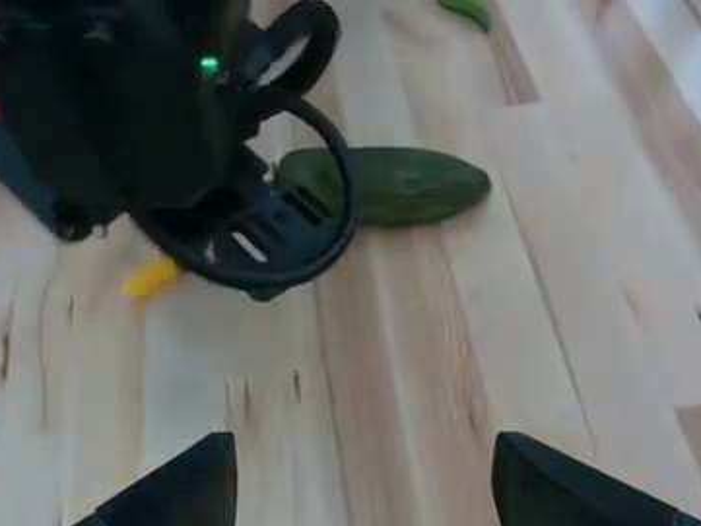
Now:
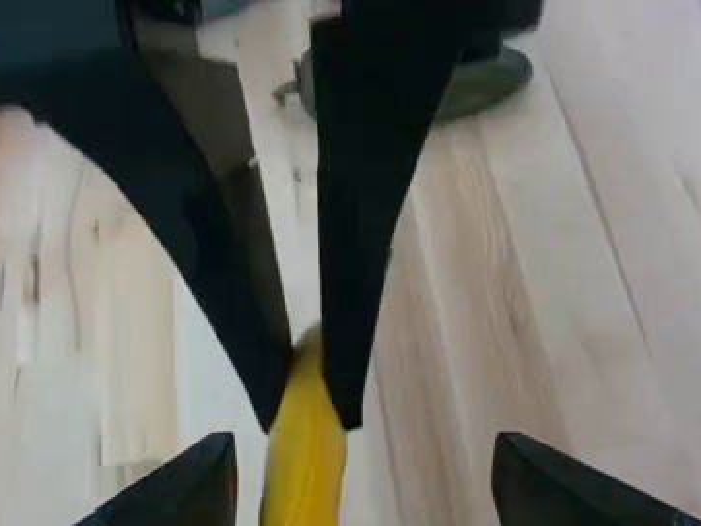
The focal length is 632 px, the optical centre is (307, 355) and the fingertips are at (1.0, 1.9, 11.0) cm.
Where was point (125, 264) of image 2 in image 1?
[96, 345]
